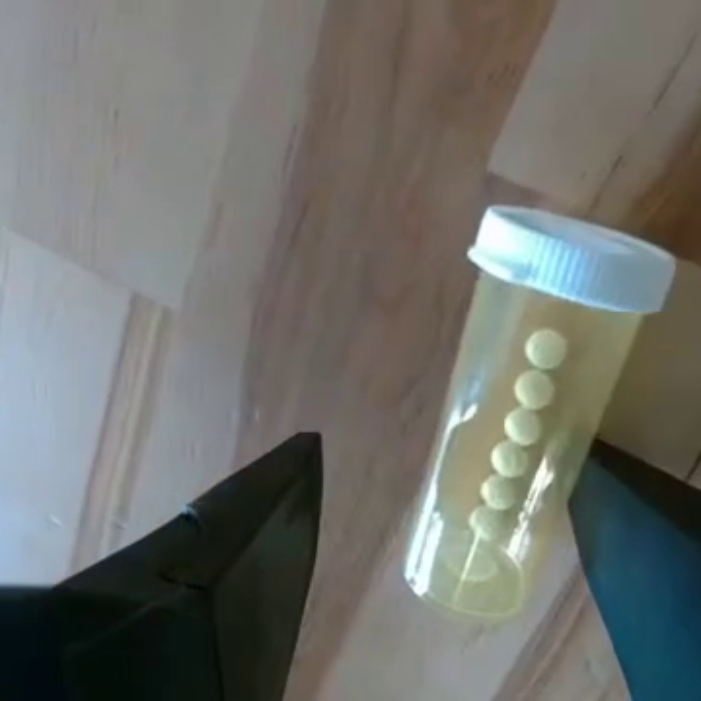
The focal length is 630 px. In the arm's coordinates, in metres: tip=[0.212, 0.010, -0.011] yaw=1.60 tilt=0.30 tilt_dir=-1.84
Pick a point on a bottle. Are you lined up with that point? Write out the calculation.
Bottle: at (575, 279)
Where the gripper would land: (457, 465)
Offset right in the picture ≈ 0.018 m
Offset up in the picture ≈ 0.035 m
Picture right, in the arm's axes = (cos(yaw), sin(yaw)) = (cos(1.60), sin(1.60)) = (-0.029, 1.000)
Picture up, in the arm's axes = (-sin(yaw), cos(yaw)) = (-1.000, -0.029)
Move = offset right × picture right + offset up × picture up = 0.018 × (-0.029, 1.000) + 0.035 × (-1.000, -0.029) = (-0.036, 0.017) m
Target = tip + move = (0.212, 0.010) + (-0.036, 0.017) = (0.176, 0.027) m
Distance to move = √((-0.036)² + 0.017²) = 0.040 m
Lined up (within 0.02 m)? 0.040 ≥ 0.02, so no
